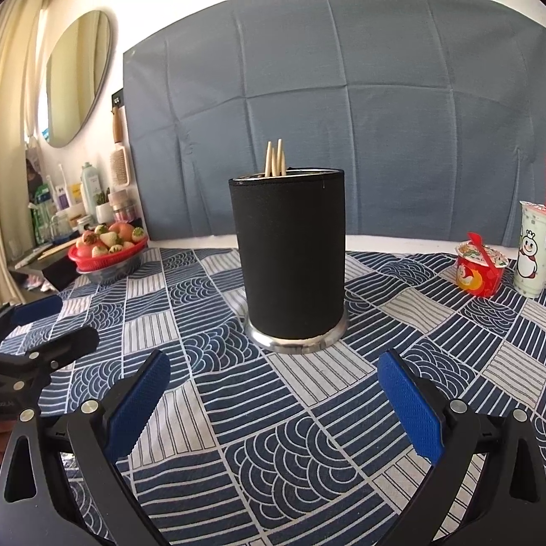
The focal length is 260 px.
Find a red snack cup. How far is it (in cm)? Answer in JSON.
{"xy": [475, 279], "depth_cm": 26.7}
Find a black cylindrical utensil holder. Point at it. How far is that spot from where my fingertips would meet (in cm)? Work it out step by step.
Where the fingertips would meet: at (272, 351), depth: about 12.9 cm
Black cylindrical utensil holder: at (291, 220), depth: about 19.2 cm
Forward = object depth - fingertip depth = 19.2 - 12.9 = 6.3 cm
Right of the fingertips: about 1.5 cm
Down from the fingertips: about -8.1 cm
Straight-line distance = sqrt(forward^2 + right^2 + down^2) = sqrt(6.3^2 + 1.5^2 + (-8.1)^2) = 10.4 cm
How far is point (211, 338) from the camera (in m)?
0.270
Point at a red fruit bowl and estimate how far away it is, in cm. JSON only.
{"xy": [85, 264], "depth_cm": 38.3}
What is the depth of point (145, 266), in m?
0.483
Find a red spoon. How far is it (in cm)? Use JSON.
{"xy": [475, 237], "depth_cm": 30.8}
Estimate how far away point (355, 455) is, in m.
0.137
